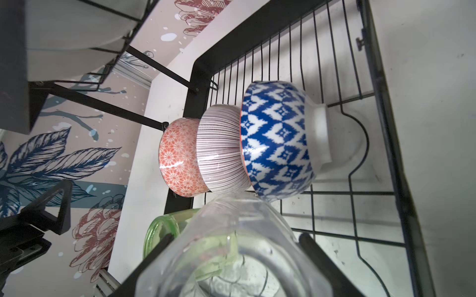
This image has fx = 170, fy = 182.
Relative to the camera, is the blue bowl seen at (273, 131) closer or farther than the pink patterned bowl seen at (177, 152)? closer
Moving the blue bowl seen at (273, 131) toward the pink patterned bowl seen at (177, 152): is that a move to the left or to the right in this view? left
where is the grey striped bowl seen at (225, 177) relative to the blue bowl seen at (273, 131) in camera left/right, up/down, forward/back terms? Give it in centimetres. left: 4 centimetres, down: 4 centimetres and forward: 5 centimetres
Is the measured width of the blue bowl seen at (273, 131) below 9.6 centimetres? yes
